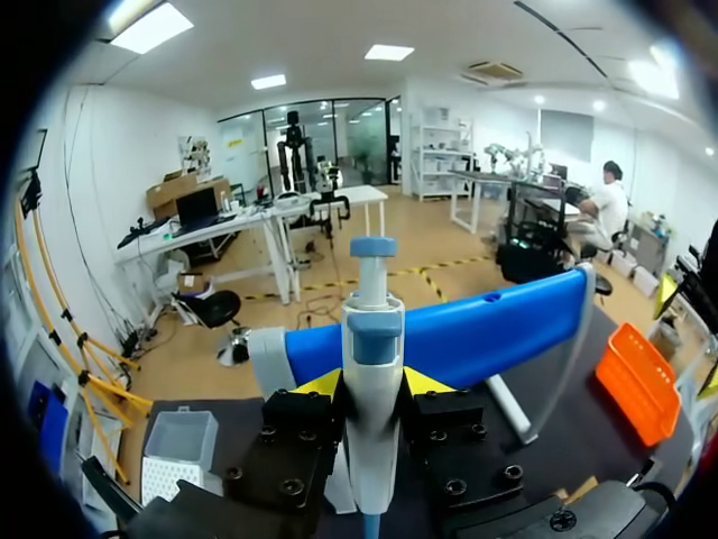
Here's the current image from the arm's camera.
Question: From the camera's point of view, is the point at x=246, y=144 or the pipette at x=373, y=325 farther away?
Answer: The point at x=246, y=144

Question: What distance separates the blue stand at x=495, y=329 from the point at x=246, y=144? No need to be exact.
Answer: 588 cm

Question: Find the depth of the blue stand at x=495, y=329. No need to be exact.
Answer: 14 cm

